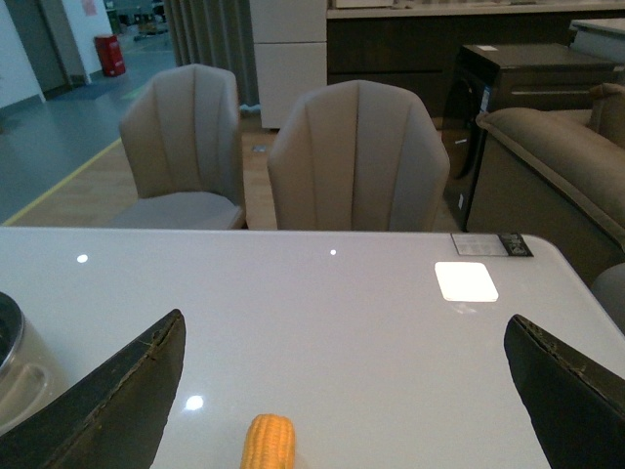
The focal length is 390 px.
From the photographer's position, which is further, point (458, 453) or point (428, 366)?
point (428, 366)

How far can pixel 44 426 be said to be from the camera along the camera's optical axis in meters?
0.062

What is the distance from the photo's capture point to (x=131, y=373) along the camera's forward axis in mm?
75

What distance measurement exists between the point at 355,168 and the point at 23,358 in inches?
33.79

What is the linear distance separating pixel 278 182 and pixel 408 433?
70.9cm

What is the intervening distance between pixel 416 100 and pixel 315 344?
716 mm

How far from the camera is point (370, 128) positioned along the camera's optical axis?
1.024 metres

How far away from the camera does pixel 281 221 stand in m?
1.062

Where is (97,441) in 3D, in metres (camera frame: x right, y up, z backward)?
(-0.037, -0.034, -0.065)

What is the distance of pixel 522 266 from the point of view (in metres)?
0.705

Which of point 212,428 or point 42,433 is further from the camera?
point 212,428

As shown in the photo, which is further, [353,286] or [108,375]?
[353,286]

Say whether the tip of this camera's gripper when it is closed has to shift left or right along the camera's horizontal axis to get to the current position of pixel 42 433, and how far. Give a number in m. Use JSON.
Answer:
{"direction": "left", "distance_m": 0.051}

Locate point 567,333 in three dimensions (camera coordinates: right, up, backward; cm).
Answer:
(37.8, -14.0, -57.1)

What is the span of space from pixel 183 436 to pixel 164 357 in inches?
16.20

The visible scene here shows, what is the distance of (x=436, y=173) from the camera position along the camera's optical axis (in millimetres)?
978

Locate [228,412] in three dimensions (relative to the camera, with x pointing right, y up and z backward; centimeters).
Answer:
(-10.1, -20.6, -45.9)

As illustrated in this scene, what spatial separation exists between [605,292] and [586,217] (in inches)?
22.94

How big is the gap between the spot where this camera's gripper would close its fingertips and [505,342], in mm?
43

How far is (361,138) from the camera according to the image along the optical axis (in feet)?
3.412

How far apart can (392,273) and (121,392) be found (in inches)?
25.48

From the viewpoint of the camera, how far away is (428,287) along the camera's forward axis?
0.659 metres

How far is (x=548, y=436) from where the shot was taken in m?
0.084

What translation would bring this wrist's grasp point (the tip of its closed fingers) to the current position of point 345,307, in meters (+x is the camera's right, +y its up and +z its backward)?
(0.044, -0.086, -0.522)

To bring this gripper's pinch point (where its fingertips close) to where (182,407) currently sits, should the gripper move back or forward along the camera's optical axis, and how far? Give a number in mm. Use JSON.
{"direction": "forward", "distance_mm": 366}

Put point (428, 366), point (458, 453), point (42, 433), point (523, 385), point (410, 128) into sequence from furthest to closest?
point (410, 128), point (428, 366), point (458, 453), point (523, 385), point (42, 433)

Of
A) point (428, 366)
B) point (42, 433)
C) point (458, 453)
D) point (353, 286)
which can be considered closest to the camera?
point (42, 433)
